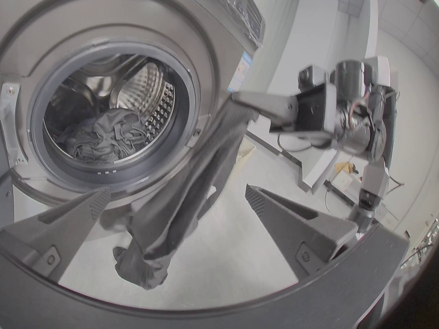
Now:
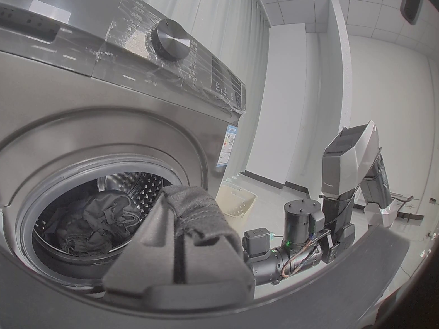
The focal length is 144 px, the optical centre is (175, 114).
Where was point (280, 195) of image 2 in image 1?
[275, 161]
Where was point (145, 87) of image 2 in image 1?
out of view
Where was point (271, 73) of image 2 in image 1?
[293, 40]
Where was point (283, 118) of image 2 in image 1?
[295, 88]
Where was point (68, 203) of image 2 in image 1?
[79, 121]
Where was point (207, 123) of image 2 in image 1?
[226, 39]
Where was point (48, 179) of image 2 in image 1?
[78, 46]
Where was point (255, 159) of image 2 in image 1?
[259, 121]
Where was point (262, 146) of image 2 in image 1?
hidden
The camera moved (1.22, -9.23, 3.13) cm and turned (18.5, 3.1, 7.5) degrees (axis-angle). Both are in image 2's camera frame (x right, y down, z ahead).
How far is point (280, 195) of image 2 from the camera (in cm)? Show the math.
Same point in image 1: (275, 161)
Lens distortion: too large to triangulate
Estimated depth ~ 156.8 cm
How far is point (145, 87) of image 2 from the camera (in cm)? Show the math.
Same point in image 1: out of view, so can't triangulate
Estimated depth ~ 18.2 cm
